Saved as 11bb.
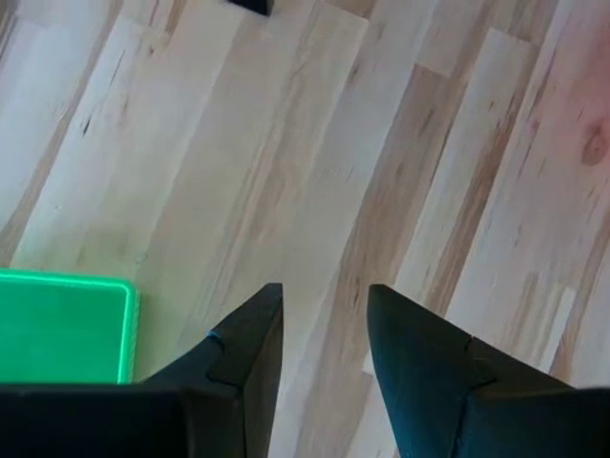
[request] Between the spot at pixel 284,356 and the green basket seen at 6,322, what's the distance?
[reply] The distance from the spot at pixel 284,356 to the green basket seen at 6,322 is 20.2 cm.
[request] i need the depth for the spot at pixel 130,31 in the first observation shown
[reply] Seen from the camera, the spot at pixel 130,31 in the first observation shown lies at a depth of 30.6 cm.
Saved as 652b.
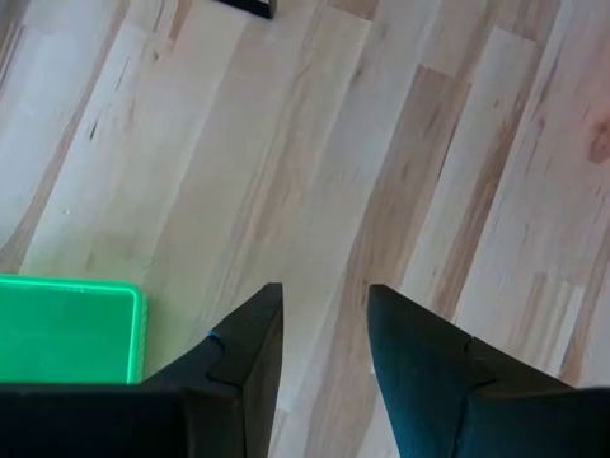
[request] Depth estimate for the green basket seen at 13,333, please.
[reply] The green basket seen at 13,333 is at a depth of 29.2 cm.
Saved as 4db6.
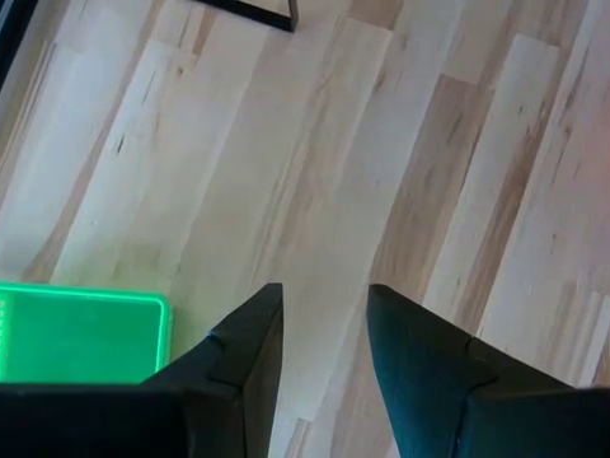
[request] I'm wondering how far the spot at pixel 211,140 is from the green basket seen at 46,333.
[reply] The actual distance between the green basket seen at 46,333 and the spot at pixel 211,140 is close to 19.2 cm.
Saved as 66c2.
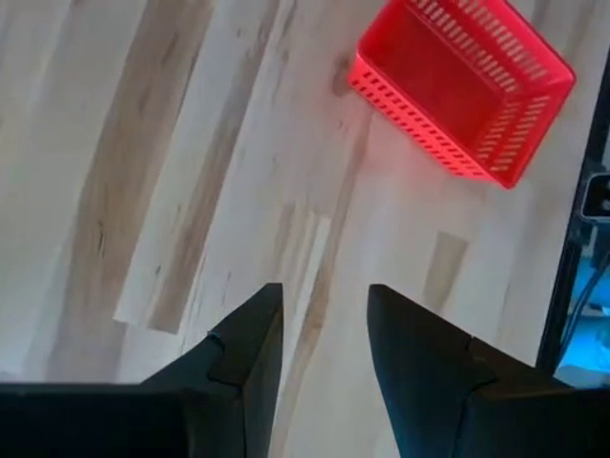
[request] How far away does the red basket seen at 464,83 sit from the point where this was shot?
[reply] In this image, the depth of the red basket seen at 464,83 is roughly 35.7 cm.
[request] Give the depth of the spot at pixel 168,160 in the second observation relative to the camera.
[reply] In camera coordinates, the spot at pixel 168,160 in the second observation has a depth of 30.4 cm.
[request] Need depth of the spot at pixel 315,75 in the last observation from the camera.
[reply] The distance between the lens and the spot at pixel 315,75 in the last observation is 31.9 cm.
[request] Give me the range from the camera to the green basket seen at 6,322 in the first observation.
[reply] The estimated depth of the green basket seen at 6,322 in the first observation from the camera is 28.9 cm.
